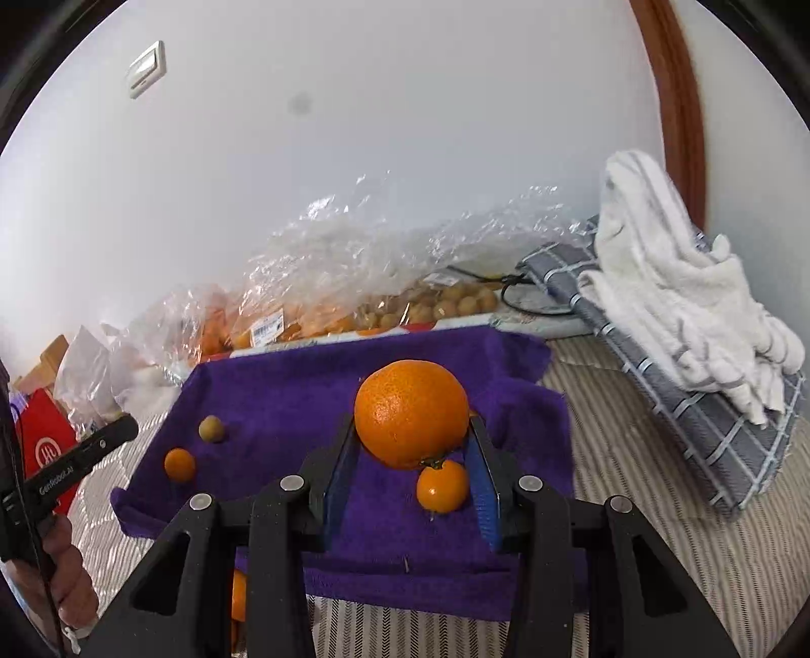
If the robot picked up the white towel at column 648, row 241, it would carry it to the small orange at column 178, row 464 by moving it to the left in the frame.
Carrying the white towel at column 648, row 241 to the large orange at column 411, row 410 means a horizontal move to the left in the frame.
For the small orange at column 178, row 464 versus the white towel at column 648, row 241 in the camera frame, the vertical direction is down.
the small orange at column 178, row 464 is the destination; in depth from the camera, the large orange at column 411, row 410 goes farther
